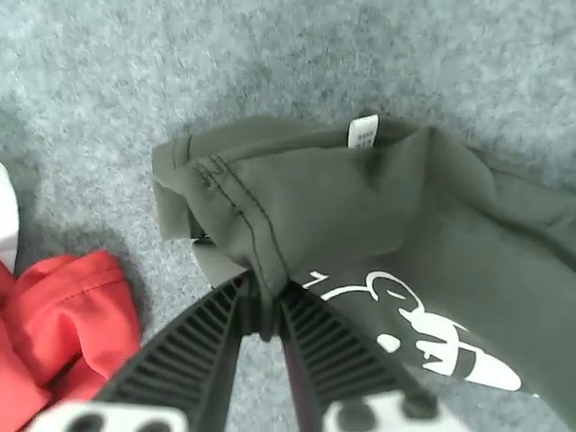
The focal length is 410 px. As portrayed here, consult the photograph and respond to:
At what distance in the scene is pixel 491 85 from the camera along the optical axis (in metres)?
0.20

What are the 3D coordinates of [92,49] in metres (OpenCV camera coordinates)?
(-0.095, -0.082, 0.200)

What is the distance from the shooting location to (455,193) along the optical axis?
0.18m

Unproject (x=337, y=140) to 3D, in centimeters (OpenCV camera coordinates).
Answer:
(2.2, -3.2, 17.4)

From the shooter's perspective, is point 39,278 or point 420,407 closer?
point 420,407

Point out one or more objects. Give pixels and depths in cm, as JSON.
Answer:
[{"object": "small white label", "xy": [363, 134], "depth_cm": 17.4}]

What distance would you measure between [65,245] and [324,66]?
0.532 ft

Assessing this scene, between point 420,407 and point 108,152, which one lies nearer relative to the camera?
point 420,407

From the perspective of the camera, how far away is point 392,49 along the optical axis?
0.20 meters

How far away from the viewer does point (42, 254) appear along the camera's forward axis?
216 millimetres

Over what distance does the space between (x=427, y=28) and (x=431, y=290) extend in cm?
12.4

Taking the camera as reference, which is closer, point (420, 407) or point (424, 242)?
point (420, 407)

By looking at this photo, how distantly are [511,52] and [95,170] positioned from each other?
0.21m

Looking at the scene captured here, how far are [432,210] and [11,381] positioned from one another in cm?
19.9

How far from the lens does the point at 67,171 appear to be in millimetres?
209

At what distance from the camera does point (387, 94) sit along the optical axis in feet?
0.66

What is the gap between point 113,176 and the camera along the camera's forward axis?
209mm

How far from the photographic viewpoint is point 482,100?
0.20m
